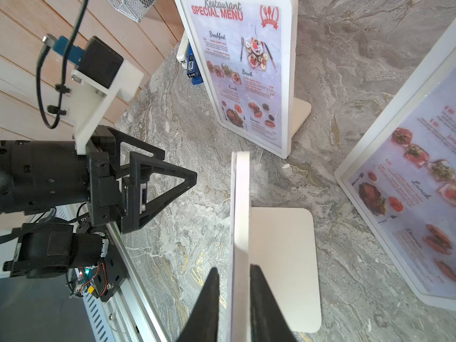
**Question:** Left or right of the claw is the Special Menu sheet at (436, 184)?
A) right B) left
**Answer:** A)

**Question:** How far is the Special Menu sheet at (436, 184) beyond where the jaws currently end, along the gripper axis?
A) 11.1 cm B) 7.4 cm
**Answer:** B)

